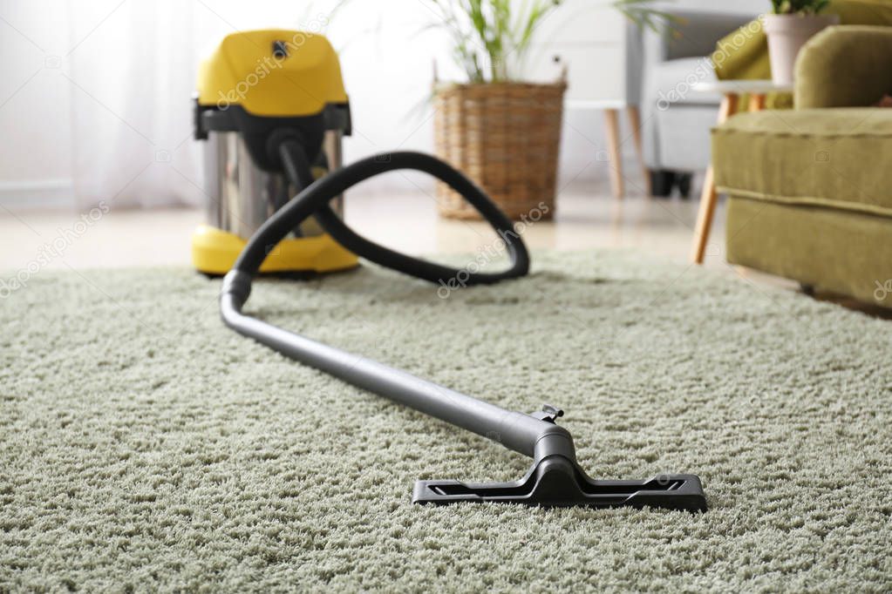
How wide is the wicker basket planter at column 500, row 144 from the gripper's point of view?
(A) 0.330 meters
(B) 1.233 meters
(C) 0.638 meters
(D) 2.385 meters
A

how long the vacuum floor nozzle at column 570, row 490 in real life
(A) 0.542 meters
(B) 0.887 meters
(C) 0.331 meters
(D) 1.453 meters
C

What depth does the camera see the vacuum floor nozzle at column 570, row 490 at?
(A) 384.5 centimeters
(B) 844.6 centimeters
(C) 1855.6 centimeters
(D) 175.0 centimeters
D

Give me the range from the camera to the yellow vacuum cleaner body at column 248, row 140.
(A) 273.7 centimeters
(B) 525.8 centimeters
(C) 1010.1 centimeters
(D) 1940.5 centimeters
A

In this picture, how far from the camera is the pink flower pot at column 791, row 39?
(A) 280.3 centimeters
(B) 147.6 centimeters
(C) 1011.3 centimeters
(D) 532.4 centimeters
A

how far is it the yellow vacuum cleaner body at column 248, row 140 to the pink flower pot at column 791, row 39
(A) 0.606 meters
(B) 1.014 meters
B

